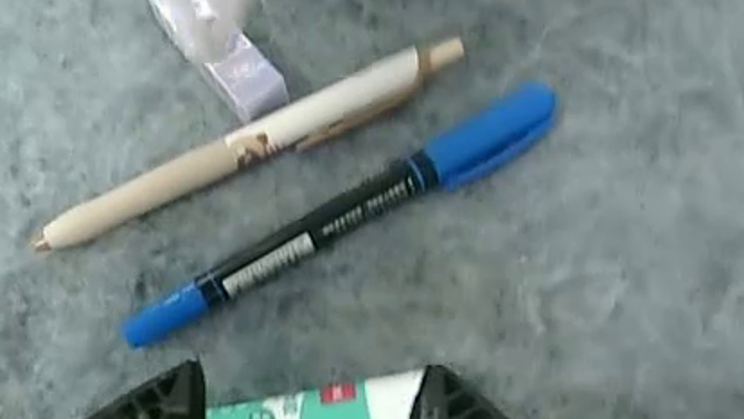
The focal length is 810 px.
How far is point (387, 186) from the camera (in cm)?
23.4
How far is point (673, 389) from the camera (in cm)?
20.3
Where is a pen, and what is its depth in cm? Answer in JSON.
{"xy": [478, 146], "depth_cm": 23.1}
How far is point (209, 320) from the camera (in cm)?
23.6
